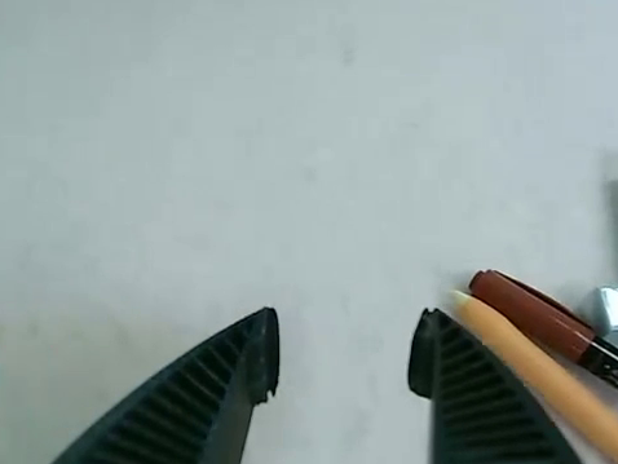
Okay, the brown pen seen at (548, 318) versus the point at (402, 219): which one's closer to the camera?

the brown pen seen at (548, 318)

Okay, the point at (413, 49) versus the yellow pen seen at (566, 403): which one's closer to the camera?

the yellow pen seen at (566, 403)

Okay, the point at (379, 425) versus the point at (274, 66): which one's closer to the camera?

the point at (379, 425)

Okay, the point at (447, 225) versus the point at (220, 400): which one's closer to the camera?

the point at (220, 400)

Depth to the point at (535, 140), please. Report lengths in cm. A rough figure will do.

approx. 25 centimetres

